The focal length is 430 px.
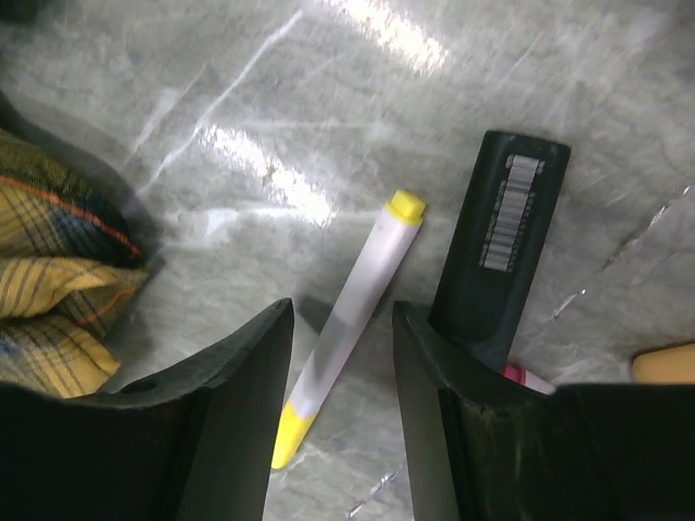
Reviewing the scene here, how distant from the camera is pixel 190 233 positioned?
0.515 feet

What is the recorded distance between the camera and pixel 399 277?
0.147 metres

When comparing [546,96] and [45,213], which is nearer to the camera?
[546,96]

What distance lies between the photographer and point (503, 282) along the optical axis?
0.413 ft

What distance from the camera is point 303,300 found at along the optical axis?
0.515ft

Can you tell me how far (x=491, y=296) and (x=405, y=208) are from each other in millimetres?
37

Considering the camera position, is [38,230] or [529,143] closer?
[529,143]

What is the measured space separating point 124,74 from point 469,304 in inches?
5.37

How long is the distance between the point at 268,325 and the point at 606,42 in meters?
0.120

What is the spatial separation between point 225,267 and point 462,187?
0.089 m

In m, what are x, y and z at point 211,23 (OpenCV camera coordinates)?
(-0.045, -0.073, 0.132)

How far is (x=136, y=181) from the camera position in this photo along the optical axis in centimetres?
15.5

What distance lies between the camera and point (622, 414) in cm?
3.2

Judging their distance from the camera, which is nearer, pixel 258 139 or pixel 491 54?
pixel 491 54

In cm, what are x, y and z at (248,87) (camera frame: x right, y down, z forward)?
(-3.4, -5.5, 13.6)

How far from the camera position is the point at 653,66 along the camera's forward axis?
11.4 centimetres

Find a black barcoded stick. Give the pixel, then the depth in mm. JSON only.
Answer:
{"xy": [502, 233], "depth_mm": 123}

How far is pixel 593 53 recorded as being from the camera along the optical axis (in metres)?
0.115
